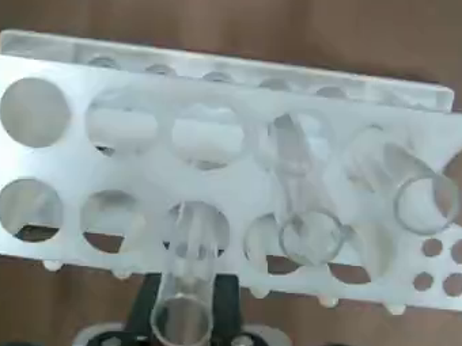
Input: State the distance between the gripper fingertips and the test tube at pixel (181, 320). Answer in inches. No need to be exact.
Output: 1
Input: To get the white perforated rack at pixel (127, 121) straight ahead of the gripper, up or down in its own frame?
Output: up
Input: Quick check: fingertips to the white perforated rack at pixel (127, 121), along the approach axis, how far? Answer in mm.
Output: 28
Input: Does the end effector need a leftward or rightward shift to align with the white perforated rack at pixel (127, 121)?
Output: left
